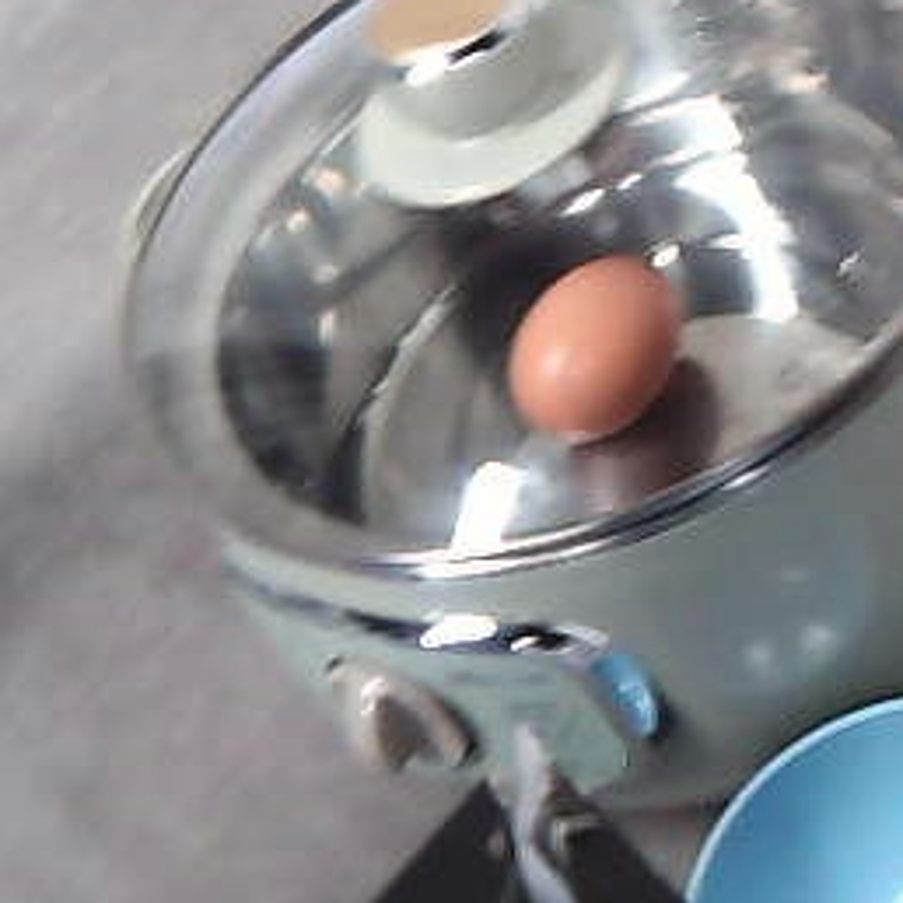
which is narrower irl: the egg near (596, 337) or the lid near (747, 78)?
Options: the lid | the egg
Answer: the egg
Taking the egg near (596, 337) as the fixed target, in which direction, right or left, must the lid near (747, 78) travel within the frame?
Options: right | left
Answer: left
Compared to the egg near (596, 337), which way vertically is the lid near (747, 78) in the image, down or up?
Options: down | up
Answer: up
